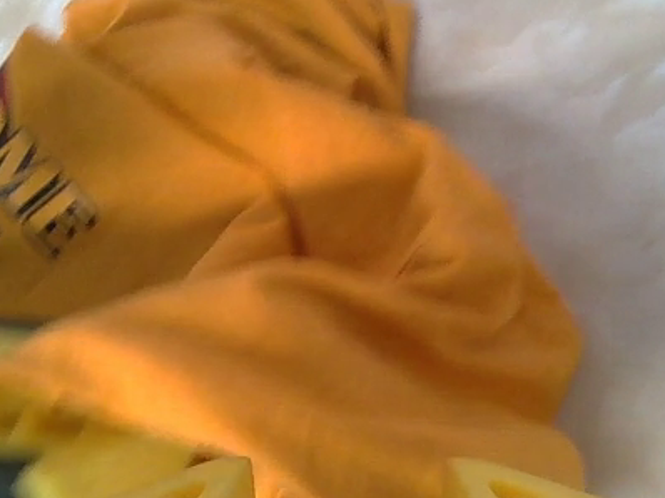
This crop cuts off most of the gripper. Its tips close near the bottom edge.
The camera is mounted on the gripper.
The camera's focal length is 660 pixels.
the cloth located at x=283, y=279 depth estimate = 6 inches
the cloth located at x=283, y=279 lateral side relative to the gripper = left
